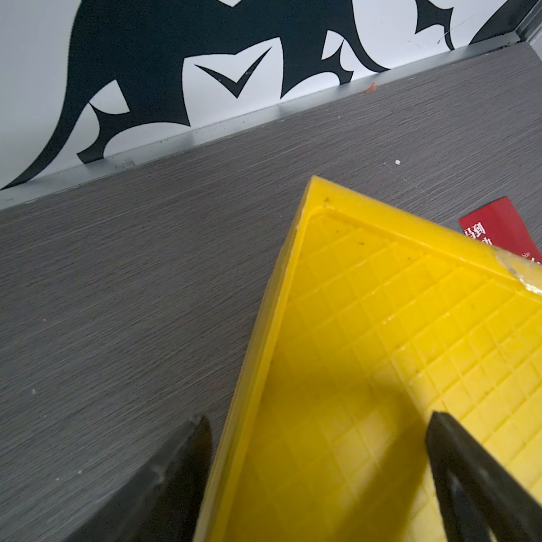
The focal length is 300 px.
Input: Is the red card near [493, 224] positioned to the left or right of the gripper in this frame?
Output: Easy: right.
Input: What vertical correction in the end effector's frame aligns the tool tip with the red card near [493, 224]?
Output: Go 6 centimeters down.
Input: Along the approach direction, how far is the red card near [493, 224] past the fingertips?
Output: About 33 centimeters.
